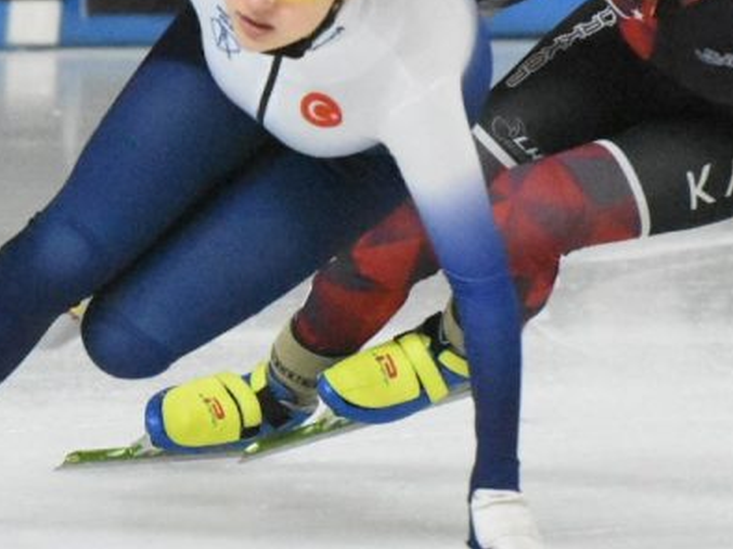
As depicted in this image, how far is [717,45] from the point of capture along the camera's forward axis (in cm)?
1106

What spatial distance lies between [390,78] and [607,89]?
1934 mm

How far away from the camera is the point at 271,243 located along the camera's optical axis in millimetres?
10532

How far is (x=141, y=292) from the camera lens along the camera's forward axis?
10.5 meters

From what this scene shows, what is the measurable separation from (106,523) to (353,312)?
83 centimetres

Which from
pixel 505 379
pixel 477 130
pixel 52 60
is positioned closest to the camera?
pixel 505 379

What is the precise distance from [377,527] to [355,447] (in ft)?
3.65

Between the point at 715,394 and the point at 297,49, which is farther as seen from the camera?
the point at 715,394

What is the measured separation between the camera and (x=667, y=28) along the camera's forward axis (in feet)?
36.7

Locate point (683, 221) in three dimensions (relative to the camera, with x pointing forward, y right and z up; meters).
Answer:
(11.23, 0.50, 0.08)

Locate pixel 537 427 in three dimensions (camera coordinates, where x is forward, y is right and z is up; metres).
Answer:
(12.17, 0.29, -0.26)

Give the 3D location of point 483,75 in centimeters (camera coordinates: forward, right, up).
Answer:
(1053, 17, 30)

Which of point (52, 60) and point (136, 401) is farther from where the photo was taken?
point (52, 60)

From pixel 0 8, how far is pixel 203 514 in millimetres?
11616

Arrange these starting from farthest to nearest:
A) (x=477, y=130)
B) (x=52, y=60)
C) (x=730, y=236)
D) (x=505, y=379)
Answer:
(x=52, y=60)
(x=730, y=236)
(x=477, y=130)
(x=505, y=379)

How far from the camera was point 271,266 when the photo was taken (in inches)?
415

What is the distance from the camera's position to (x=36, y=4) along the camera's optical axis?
2236cm

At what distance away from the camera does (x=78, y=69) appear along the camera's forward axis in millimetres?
21385

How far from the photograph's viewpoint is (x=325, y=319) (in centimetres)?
1128

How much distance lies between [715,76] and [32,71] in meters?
10.1

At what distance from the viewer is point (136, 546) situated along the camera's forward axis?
10294 mm

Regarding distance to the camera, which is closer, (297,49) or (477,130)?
(297,49)

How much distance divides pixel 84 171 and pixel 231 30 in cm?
35
